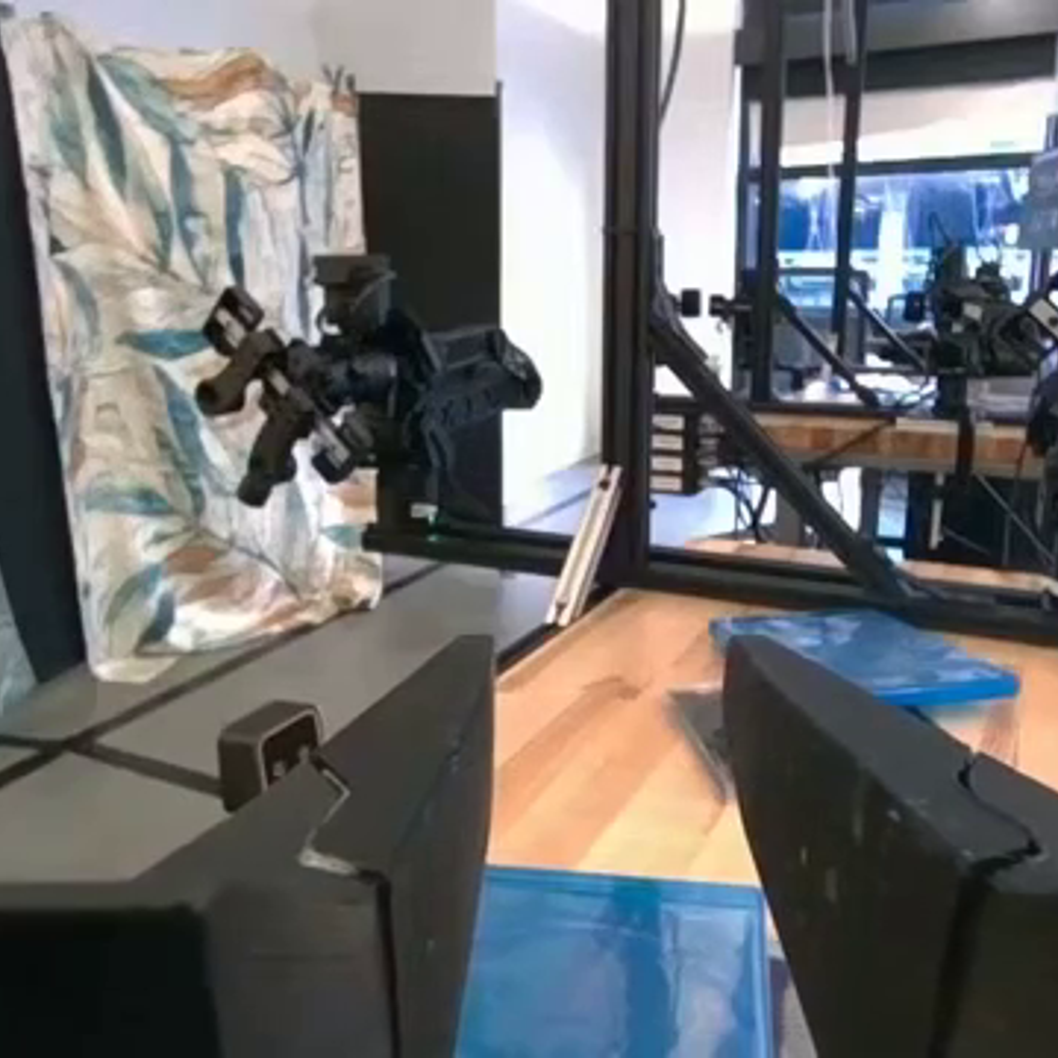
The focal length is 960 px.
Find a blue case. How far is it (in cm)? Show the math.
Location: (886, 656)
Edge pixels: (761, 617), (1009, 699)
Size in the image = sqrt((1009 - 761)^2 + (699 - 617)^2) = 261 px
Actual size: about 19.0 cm
Depth = focal length * actual size / size in the image = 960 * 19.0 / 261 = 69.9 cm
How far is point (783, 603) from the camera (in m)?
0.769
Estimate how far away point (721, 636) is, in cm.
71.1
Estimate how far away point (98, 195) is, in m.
2.681
